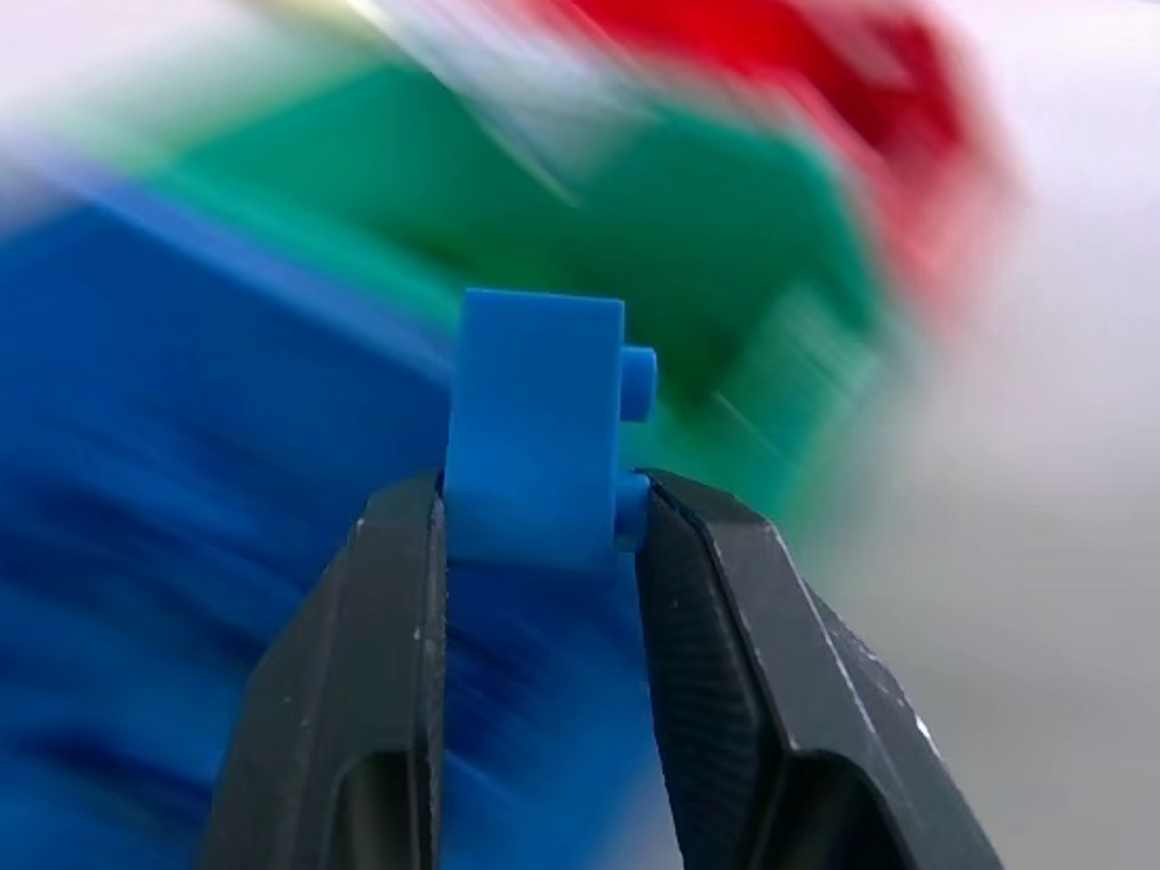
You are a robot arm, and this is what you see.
How far off is the blue block from whoever took this picture? Give it in meters. A rough figure will do. Digits only.
0.09
Grasp planning: width of the blue block? Give it in meters. A rough figure will do. Digits only.
0.02
Tell me the actual length of the blue block. Give it in meters. A rough figure will do. Digits only.
0.03
